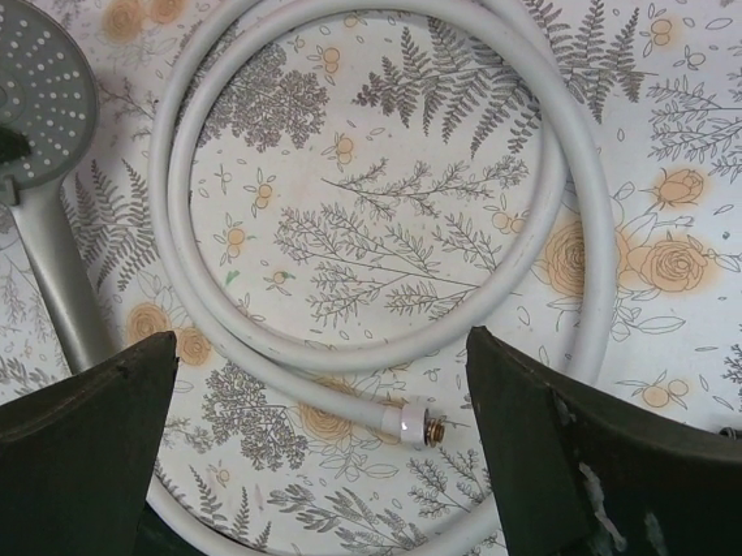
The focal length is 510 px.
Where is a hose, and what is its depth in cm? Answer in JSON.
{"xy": [275, 358], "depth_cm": 32.6}
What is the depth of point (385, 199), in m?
0.310
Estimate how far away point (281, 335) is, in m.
0.332
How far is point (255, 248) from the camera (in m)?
0.340
